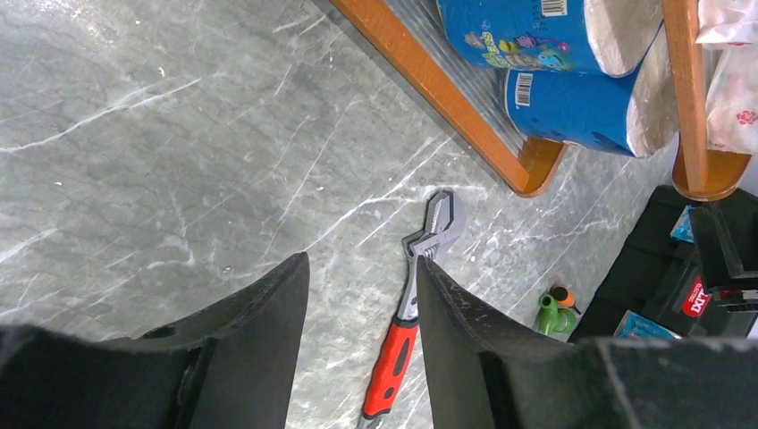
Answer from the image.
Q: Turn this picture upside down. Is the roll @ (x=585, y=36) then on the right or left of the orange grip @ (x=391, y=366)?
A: left
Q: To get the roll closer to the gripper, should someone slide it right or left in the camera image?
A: left
